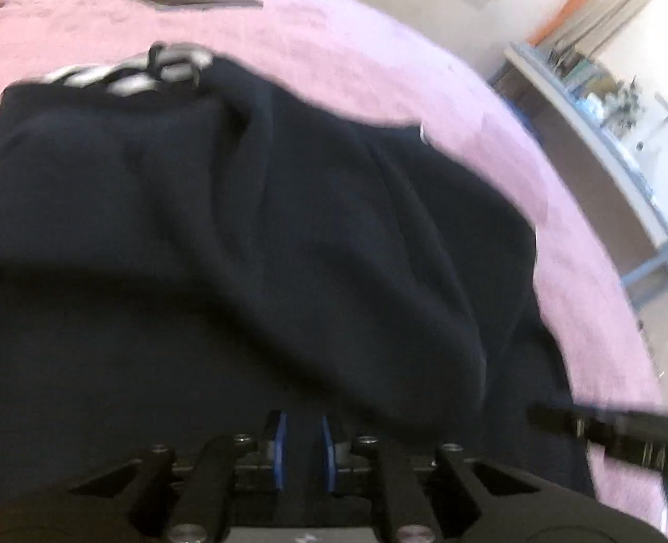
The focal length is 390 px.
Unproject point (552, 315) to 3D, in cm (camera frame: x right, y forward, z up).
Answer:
(23.1, 36.5, -3.8)

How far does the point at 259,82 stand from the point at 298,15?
18.62 inches

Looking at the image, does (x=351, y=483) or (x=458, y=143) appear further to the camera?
(x=458, y=143)

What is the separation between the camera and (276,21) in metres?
0.485

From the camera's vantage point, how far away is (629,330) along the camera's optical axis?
1.775ft

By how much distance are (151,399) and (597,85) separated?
241.5 centimetres

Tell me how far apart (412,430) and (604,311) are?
484 millimetres

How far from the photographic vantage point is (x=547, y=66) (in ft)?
5.602

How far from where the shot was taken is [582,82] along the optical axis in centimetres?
165.2

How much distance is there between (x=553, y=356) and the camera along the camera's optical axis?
302 mm

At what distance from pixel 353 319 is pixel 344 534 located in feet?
0.445

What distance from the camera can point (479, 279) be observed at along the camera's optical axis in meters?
0.266

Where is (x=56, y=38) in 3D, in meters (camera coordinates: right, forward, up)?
(-0.249, 0.248, 0.234)

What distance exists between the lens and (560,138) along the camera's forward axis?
1.864 meters

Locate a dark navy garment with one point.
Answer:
(226, 250)

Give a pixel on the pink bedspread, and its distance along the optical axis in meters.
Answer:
(358, 78), 0.468 meters

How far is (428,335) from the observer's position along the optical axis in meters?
0.194

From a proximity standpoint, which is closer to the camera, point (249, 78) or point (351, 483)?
point (351, 483)

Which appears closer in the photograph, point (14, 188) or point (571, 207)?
point (14, 188)
